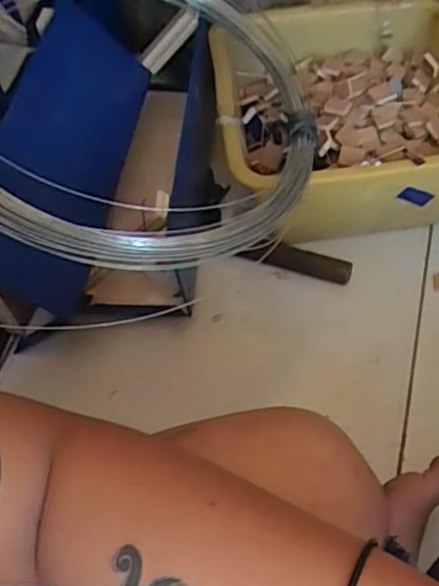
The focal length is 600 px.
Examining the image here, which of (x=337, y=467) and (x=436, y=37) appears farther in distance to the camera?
(x=436, y=37)

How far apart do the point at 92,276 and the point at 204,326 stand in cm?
11.7

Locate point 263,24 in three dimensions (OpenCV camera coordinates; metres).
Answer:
(0.053, -0.284, 0.714)

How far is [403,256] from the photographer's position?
2.140 ft

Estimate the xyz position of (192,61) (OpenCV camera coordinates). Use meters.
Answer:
(-0.024, -0.246, 0.727)

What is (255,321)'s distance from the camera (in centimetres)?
63.4

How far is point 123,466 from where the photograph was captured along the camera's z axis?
265 millimetres

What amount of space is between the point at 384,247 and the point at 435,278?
7.0 centimetres

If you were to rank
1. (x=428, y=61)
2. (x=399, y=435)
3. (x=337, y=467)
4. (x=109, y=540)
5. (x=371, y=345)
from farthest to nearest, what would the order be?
1. (x=428, y=61)
2. (x=371, y=345)
3. (x=399, y=435)
4. (x=337, y=467)
5. (x=109, y=540)

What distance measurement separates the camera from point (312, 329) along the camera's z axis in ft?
2.041

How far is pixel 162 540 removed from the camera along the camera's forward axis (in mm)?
245

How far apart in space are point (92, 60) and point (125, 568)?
583 mm

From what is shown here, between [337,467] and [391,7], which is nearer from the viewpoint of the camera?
[337,467]

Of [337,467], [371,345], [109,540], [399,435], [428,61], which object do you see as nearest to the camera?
[109,540]

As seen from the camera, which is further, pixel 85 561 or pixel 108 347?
pixel 108 347

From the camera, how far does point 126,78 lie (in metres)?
0.734

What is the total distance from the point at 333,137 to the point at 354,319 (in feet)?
0.597

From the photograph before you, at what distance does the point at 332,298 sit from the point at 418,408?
0.157m

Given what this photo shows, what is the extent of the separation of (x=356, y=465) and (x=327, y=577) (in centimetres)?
11.6

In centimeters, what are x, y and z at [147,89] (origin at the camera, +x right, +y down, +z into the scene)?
(-7.8, -22.8, 77.5)

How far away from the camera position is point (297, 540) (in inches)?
9.59

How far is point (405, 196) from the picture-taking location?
2.007ft

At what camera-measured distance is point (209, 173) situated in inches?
29.30
